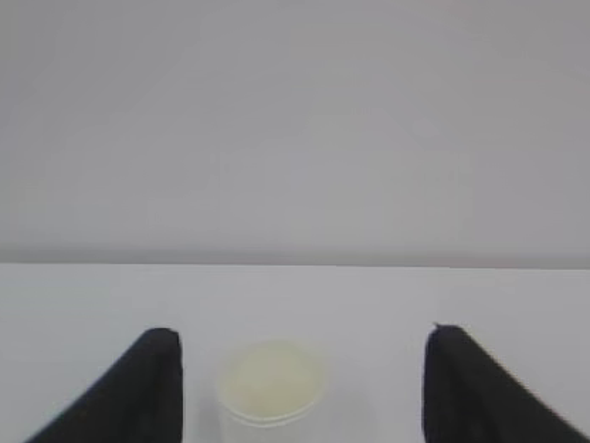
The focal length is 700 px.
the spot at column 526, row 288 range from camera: 700 mm
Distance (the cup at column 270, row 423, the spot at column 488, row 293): 334 mm
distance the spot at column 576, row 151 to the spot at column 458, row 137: 118 mm
